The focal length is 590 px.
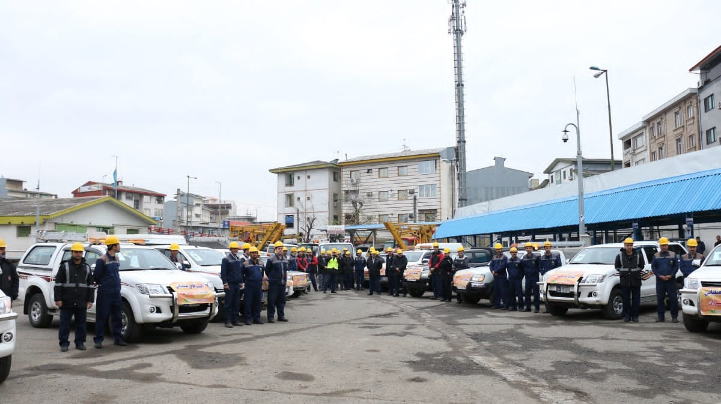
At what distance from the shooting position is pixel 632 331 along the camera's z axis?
11258mm

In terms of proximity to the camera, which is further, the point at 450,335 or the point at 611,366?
the point at 450,335

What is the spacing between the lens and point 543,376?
24.1 ft

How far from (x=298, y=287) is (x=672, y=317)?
11.2 meters

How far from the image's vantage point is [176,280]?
10141mm

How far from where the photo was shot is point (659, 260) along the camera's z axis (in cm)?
1255

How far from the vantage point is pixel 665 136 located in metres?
51.2

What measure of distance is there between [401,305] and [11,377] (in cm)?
1161

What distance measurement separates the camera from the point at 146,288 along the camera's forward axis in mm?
9742

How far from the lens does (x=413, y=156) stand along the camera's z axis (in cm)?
5947

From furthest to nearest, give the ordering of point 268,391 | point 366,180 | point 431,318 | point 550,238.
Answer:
1. point 366,180
2. point 550,238
3. point 431,318
4. point 268,391

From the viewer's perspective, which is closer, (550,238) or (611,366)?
(611,366)

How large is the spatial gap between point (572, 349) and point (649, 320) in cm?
478

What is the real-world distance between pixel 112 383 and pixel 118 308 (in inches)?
117

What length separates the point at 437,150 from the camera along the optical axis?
5959 centimetres

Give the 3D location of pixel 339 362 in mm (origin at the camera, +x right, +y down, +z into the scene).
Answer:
(-290, 2253, 8188)

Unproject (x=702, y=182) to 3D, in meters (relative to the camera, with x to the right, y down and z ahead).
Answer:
(10.78, -0.61, 18.47)

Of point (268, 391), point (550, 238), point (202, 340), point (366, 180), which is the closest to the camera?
point (268, 391)

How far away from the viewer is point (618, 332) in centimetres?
1112

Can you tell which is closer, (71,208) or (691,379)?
(691,379)

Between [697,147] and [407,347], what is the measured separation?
43319mm

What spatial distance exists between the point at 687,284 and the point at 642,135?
5183 cm

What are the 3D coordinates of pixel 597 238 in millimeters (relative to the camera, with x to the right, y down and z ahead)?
(15290, 2326, 37750)
